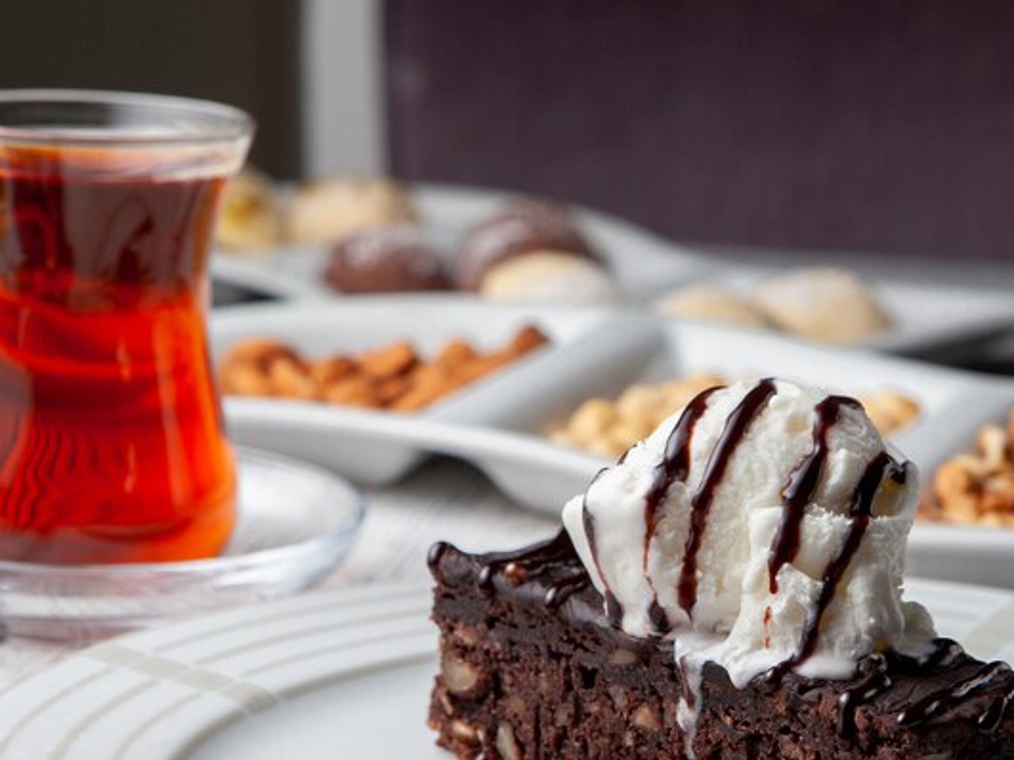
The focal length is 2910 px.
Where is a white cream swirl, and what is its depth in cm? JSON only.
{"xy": [759, 533], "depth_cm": 45.5}
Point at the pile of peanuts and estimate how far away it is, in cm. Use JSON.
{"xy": [671, 398], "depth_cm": 66.6}
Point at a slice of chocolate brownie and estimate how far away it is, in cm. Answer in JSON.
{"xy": [768, 747], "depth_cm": 45.7}
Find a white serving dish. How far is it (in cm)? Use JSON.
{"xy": [659, 275], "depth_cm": 88.9}
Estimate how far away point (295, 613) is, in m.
0.54
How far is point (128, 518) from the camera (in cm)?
55.3
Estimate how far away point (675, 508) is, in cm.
46.2
